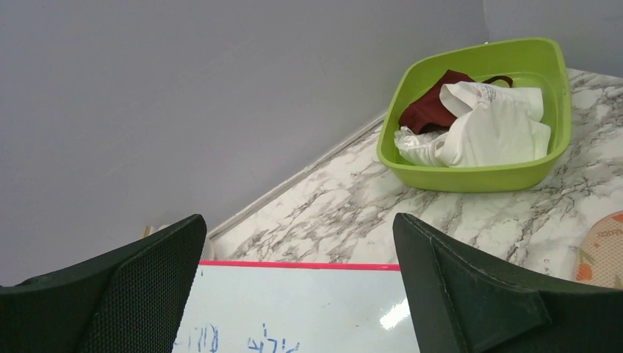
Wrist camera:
What's the depth to the surface at <85, 168>?
A) 0.310 m B) 0.560 m C) 1.011 m D) 0.172 m
B
distance from camera to the surface at <486, 101>?
A) 1.001 m B) 0.108 m C) 0.227 m D) 0.477 m
D
what is distance of the surface at <275, 31> to the camera
A) 0.589 m B) 0.301 m C) 0.154 m D) 0.079 m
A
